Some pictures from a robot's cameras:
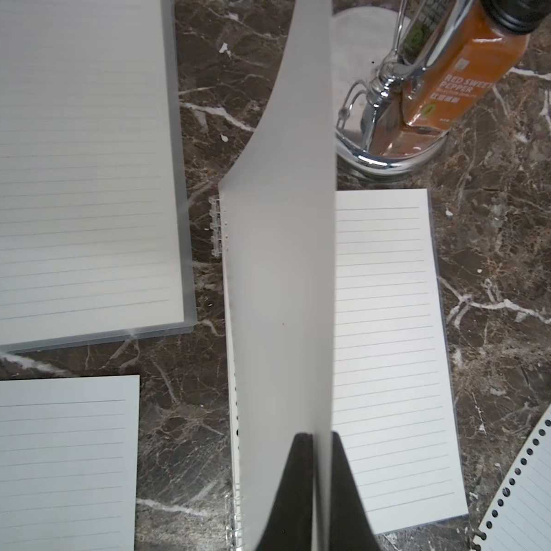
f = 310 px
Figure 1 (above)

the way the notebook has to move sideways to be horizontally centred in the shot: right.
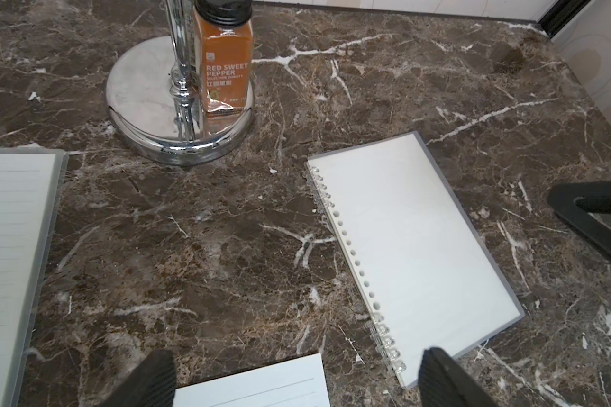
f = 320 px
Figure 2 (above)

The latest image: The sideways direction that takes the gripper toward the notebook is right.
